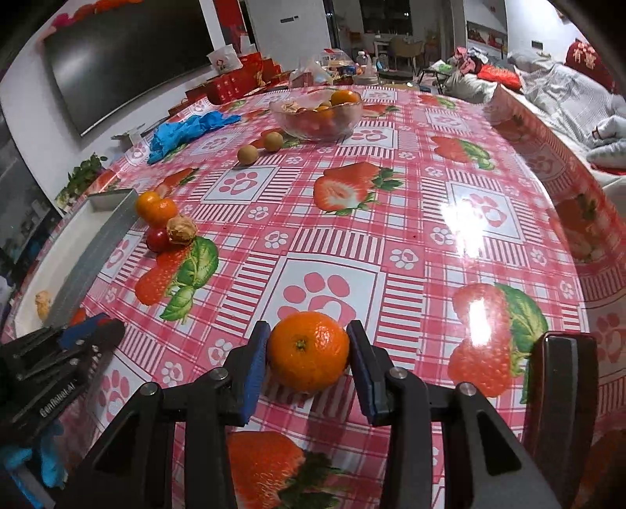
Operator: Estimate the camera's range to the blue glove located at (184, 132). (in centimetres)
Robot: 38.0
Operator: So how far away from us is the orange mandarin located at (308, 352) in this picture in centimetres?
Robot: 9.5
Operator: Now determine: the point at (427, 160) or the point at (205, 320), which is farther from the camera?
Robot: point at (427, 160)
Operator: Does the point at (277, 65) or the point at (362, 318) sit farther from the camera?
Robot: point at (277, 65)
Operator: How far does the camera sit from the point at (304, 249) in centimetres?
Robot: 17.3
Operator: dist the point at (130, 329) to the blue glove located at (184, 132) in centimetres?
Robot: 40.3
